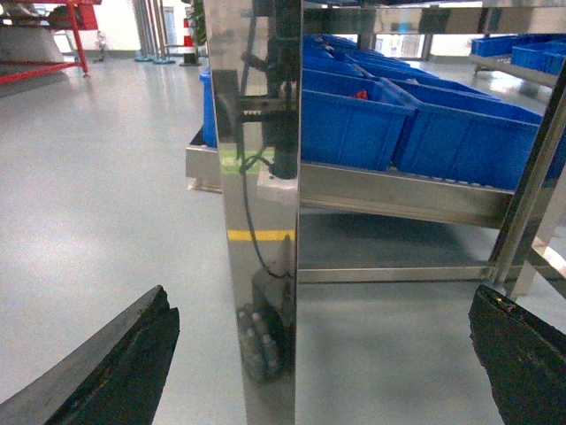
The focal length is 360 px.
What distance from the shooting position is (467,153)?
0.87 meters

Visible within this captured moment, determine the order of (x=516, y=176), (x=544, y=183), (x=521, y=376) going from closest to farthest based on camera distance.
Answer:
(x=521, y=376), (x=544, y=183), (x=516, y=176)

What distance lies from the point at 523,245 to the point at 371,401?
496 mm

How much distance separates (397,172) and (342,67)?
709mm

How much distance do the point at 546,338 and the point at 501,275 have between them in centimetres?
97.6

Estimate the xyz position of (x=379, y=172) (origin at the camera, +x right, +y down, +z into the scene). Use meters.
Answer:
(0.215, -0.115, 0.840)

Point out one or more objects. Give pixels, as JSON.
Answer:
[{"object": "steel post", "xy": [262, 221]}]

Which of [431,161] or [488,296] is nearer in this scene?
[488,296]

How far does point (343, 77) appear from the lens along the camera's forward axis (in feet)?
3.50

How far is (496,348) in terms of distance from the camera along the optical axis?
0.09 meters

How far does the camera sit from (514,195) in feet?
2.74

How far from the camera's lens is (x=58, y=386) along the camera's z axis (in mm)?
65

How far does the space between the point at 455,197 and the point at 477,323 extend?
855 millimetres

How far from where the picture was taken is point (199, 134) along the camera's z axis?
87.3 cm

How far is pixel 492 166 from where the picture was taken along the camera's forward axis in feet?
2.93

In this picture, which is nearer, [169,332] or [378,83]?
[169,332]

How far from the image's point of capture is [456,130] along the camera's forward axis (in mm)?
830

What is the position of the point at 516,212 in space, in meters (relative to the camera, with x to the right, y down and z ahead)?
(0.534, -0.018, 0.829)
